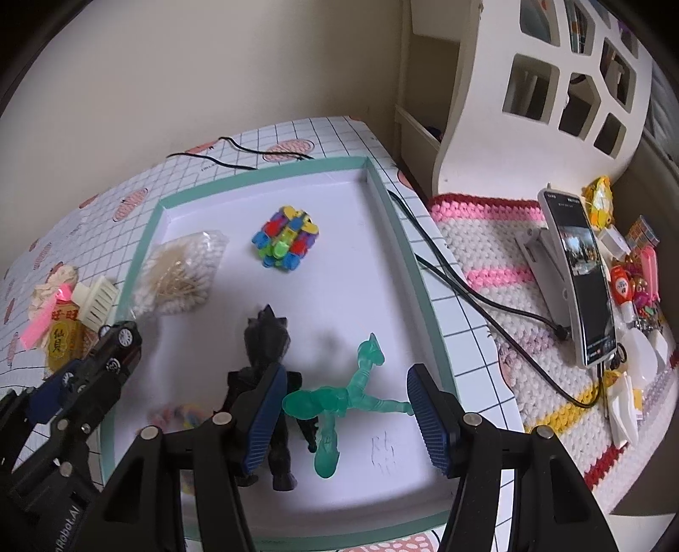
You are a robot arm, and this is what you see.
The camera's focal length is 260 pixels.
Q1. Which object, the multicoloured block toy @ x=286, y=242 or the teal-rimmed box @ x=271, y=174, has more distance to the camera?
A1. the teal-rimmed box

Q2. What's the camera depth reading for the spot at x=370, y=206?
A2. 23.0 cm

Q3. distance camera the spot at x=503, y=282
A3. 20.5 cm

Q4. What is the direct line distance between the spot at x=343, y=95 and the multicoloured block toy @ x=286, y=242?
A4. 38.6 cm

